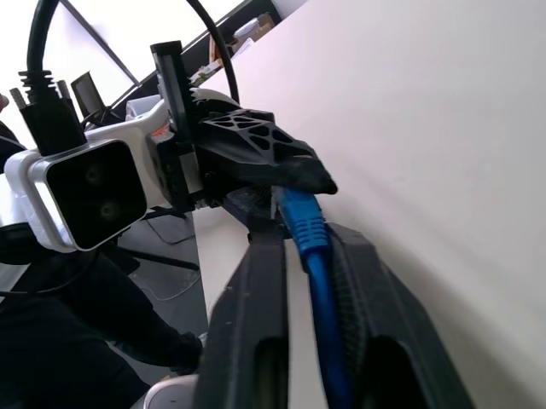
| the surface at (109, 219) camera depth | 163mm |
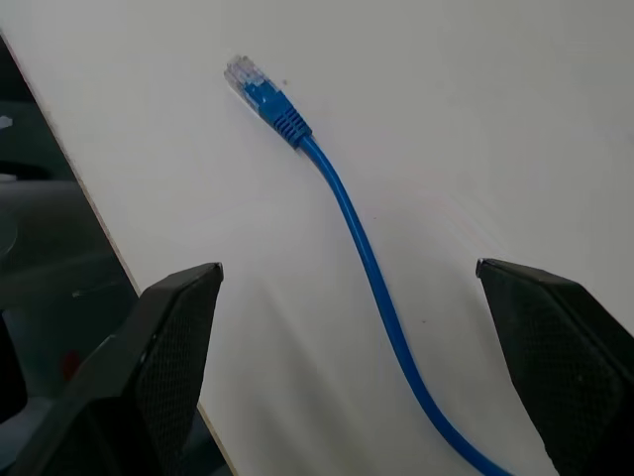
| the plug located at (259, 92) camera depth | 160mm |
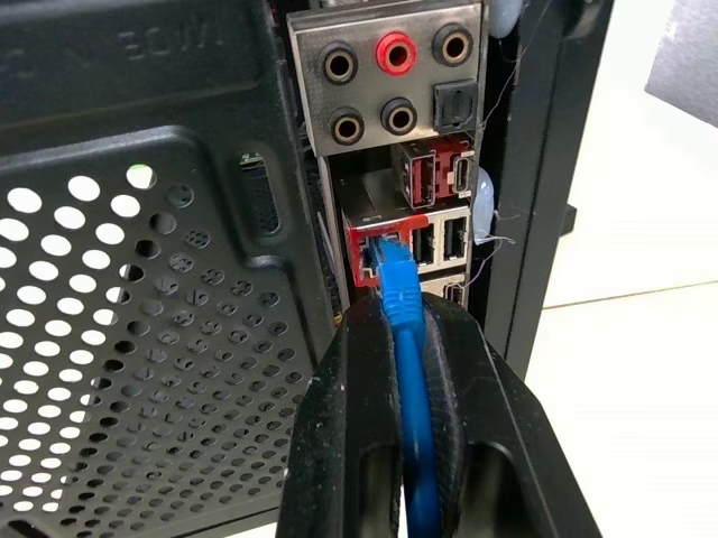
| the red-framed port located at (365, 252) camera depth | 122mm |
